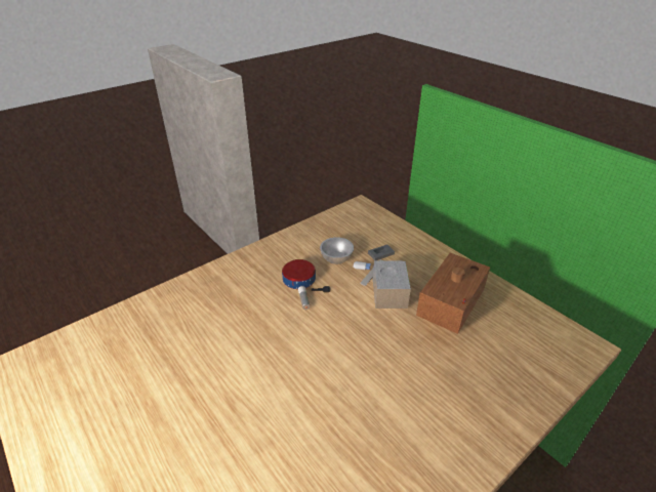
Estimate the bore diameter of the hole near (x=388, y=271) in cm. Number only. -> 4
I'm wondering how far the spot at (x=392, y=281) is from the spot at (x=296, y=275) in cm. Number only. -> 24
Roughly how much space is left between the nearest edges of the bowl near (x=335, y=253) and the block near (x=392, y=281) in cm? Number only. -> 8
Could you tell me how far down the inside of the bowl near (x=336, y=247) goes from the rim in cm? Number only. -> 3
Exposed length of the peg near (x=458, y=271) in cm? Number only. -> 2
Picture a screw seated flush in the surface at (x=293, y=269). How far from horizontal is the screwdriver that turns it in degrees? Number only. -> 90
